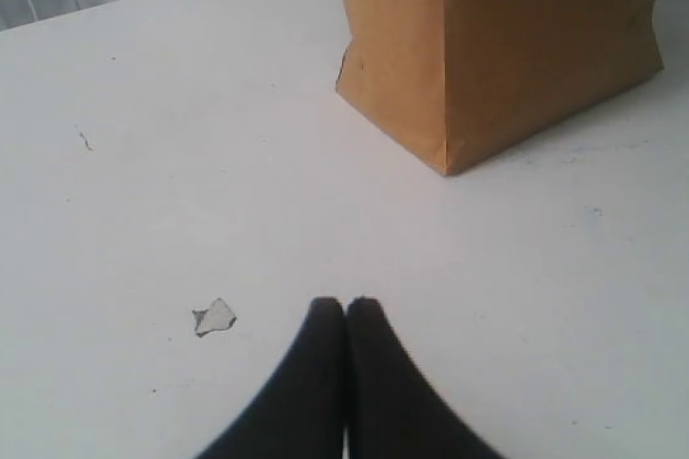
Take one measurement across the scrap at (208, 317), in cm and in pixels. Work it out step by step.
True size: about 2.0 cm
Edge pixels: (194, 322), (232, 311)
Size in the image = sqrt((232 - 194)^2 + (322 - 311)^2) = 40 px
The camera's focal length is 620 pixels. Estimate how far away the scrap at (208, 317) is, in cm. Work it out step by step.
Distance = focal length * true size / size in the image = 620 * 2.0 / 40 = 31.0 cm
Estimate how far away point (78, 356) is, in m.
0.31
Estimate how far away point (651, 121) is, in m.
0.44
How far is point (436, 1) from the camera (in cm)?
33.6
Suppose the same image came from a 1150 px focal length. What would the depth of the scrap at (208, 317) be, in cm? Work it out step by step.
Distance = focal length * true size / size in the image = 1150 * 2.0 / 40 = 57.5 cm
